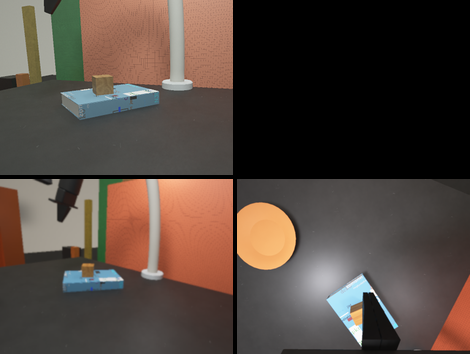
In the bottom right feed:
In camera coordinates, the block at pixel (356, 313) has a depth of 10.5 in.
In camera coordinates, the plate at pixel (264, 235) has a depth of 12.2 in.
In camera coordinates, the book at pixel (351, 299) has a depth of 11.9 in.
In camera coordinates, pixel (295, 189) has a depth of 11.8 in.
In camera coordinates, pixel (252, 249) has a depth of 12.3 in.
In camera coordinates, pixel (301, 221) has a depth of 12.1 in.
